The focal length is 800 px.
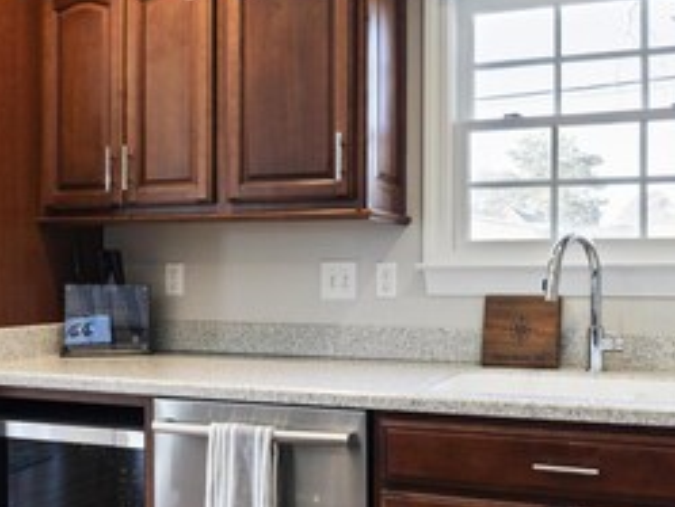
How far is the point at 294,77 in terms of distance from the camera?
2436mm

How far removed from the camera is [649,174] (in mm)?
2375

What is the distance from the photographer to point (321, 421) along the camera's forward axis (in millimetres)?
1956

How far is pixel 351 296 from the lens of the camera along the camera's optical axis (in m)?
2.69

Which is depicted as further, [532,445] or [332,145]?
[332,145]

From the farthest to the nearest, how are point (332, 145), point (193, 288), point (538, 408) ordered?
point (193, 288)
point (332, 145)
point (538, 408)

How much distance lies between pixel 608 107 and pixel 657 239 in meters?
0.45

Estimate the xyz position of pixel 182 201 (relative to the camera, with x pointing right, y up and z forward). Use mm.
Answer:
(-472, 159, 2585)

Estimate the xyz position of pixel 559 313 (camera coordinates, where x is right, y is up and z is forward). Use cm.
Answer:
(68, -18, 236)

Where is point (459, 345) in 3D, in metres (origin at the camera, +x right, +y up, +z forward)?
(0.40, -0.30, 2.52)

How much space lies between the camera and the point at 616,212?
2414 millimetres

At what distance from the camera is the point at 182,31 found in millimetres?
2589

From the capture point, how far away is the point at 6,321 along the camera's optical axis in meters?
2.66

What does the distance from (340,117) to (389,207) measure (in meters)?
0.33

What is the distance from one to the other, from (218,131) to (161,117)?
0.69 ft

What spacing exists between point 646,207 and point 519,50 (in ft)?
2.14

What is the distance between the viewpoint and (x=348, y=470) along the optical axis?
193cm

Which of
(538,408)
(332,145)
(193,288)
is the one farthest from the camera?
(193,288)

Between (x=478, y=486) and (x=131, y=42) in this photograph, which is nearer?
(x=478, y=486)

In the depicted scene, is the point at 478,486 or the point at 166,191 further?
the point at 166,191

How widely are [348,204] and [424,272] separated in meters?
0.39

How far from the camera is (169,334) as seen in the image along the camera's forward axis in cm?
297

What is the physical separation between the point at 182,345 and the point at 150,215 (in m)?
0.54
